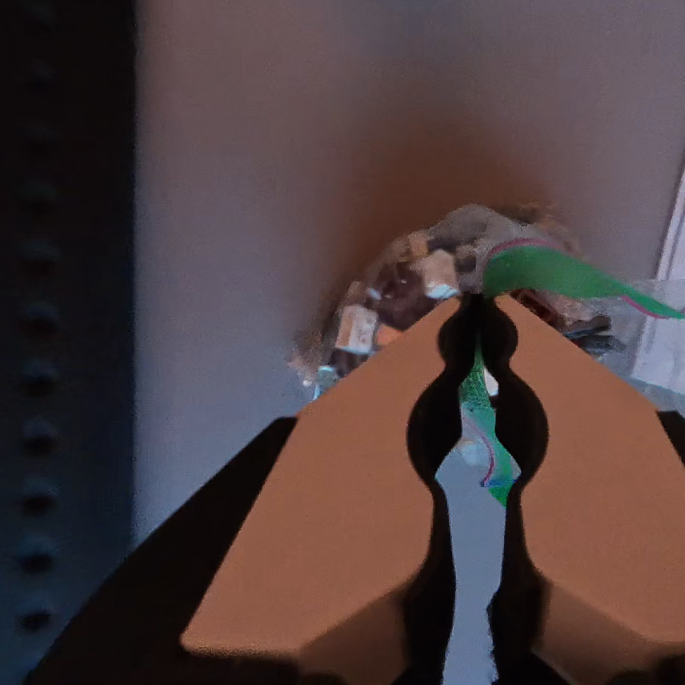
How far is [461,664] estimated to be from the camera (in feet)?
0.927

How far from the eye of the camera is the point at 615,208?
0.284 metres

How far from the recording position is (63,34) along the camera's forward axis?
25.7 cm

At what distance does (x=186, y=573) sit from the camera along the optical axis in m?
0.078

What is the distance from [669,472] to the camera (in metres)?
0.077

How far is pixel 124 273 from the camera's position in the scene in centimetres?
26.9

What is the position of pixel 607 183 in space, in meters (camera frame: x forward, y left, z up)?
(0.284, -0.133, 0.079)

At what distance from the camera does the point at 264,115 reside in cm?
27.9

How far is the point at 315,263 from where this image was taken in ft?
0.919

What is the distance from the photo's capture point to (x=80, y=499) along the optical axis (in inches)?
10.11
